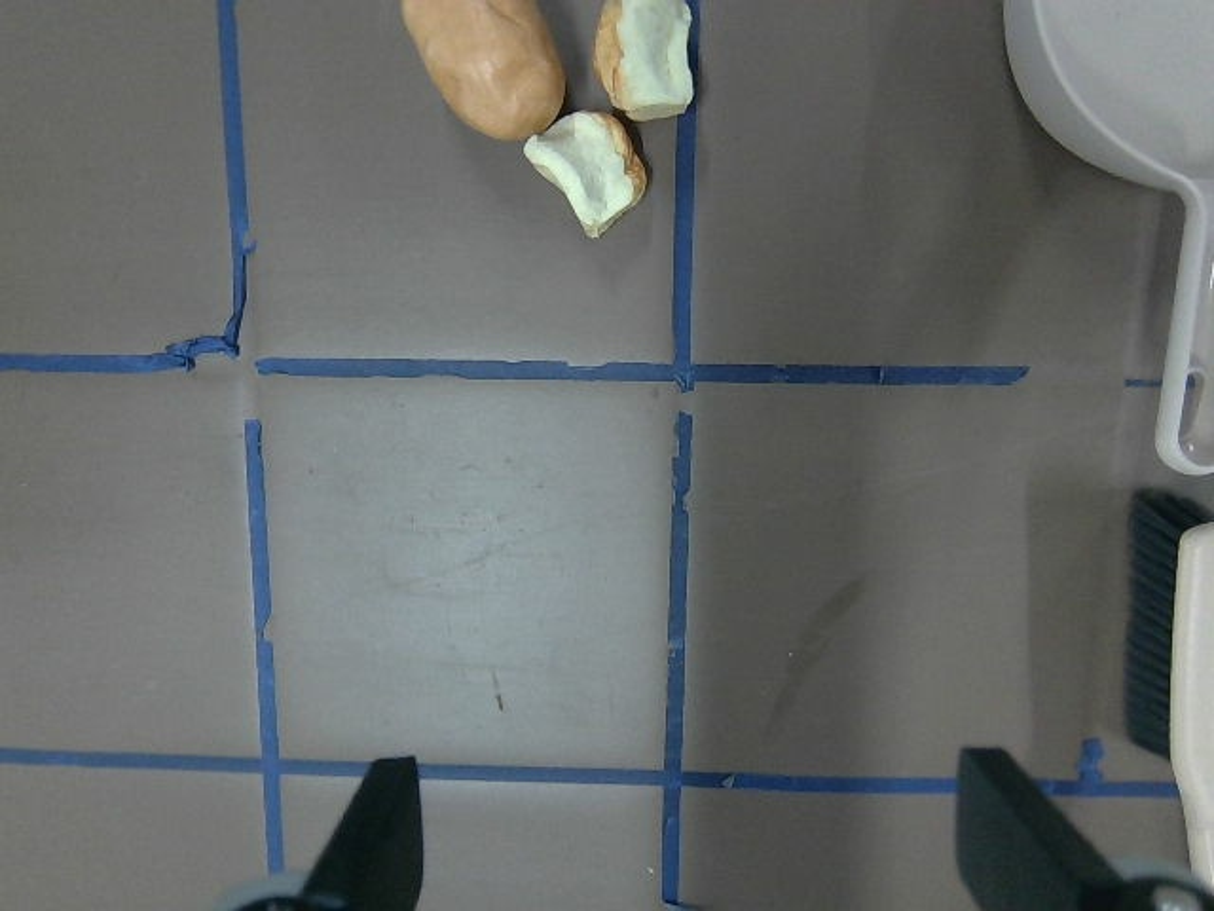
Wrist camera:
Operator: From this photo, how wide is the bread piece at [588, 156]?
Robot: about 2.2 inches
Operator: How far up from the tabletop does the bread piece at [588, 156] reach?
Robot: about 1.6 inches
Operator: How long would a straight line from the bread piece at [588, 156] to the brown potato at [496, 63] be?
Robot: about 2.5 inches
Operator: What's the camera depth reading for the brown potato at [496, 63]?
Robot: about 15.7 inches
